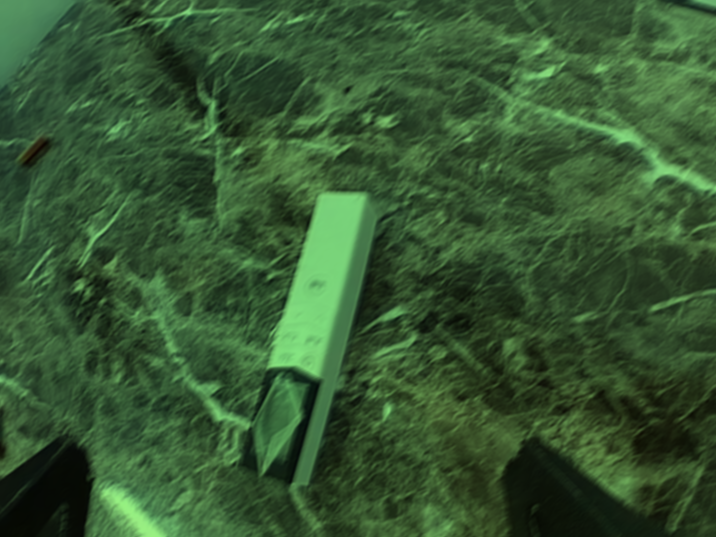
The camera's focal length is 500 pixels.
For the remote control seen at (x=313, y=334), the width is 36 millimetres.
